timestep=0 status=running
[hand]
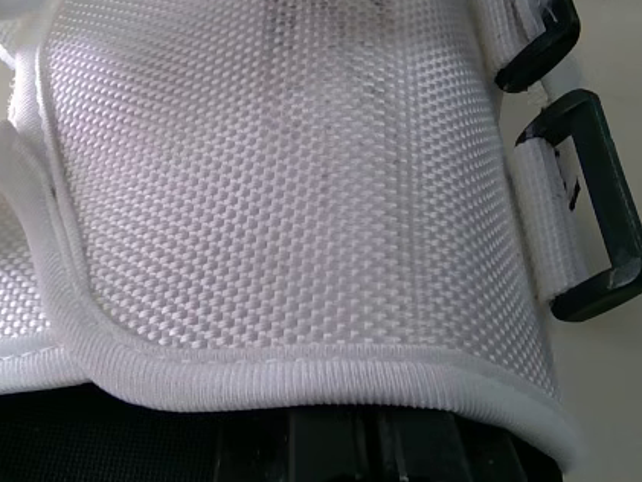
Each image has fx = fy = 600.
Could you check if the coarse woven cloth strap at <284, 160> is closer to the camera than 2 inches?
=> No
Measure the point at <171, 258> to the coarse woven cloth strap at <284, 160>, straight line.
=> 0.7 inches
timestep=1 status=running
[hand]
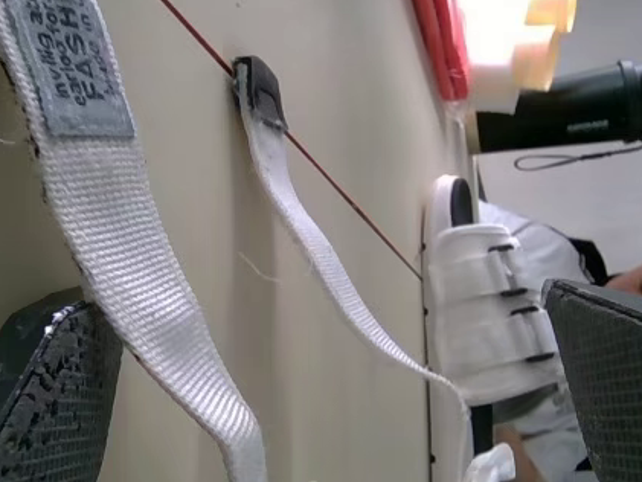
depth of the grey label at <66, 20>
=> 3.4 inches
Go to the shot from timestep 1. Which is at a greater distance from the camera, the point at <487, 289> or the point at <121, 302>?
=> The point at <487, 289>
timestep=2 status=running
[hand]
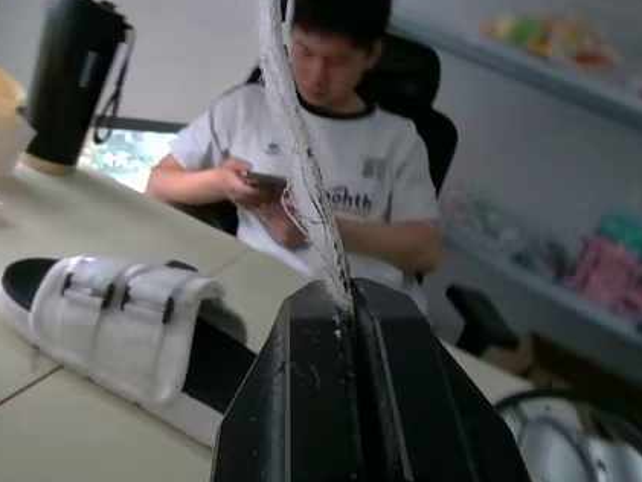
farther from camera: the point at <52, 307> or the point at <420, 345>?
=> The point at <52, 307>
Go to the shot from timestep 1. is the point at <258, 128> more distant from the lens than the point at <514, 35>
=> No
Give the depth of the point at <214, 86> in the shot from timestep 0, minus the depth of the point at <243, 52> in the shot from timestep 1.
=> -3.2 inches
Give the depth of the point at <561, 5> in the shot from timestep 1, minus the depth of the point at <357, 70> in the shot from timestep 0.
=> 22.3 inches
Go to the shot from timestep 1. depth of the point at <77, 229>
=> 3.2 inches
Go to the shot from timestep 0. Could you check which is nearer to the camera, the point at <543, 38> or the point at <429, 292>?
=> The point at <429, 292>
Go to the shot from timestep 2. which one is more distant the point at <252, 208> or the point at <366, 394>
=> The point at <252, 208>
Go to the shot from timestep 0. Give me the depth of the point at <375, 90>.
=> 3.2 inches
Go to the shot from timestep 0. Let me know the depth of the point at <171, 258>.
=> 2.8 inches
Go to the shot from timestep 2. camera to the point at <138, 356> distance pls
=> 13.3 inches
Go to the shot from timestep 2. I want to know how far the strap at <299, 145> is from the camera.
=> 3.2 inches
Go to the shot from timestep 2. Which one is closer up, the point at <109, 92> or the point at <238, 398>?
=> The point at <238, 398>
